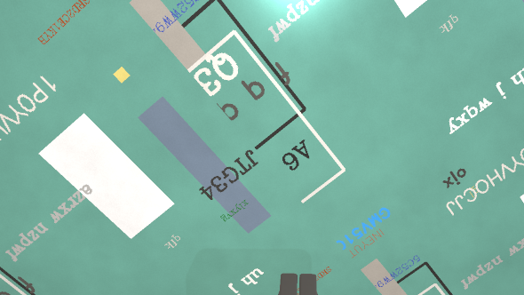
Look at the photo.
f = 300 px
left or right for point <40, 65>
left
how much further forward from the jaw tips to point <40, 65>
0.113 m
